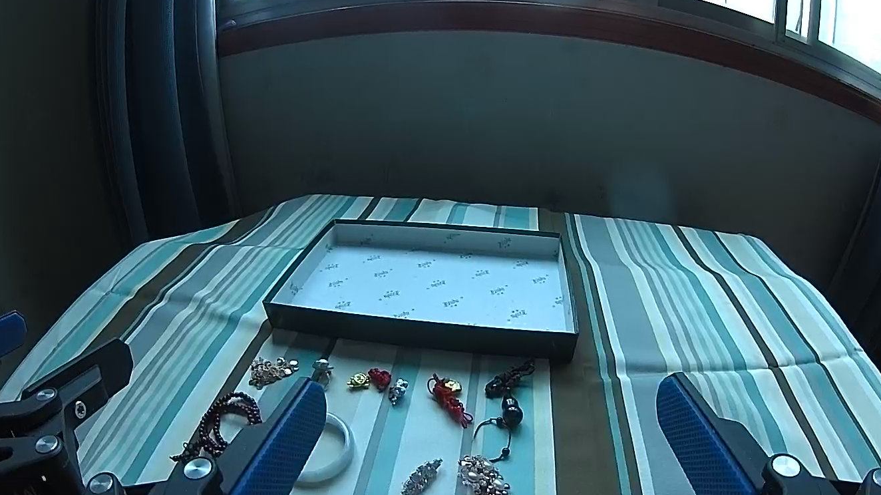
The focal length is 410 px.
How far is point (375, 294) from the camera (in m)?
0.47
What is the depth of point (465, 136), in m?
0.92
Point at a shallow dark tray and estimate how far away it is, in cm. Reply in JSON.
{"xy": [418, 336], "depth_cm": 39.2}
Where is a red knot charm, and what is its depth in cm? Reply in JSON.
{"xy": [449, 393], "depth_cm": 34.2}
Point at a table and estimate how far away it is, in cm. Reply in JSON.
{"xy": [718, 354], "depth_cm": 40.0}
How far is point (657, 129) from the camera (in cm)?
88.1
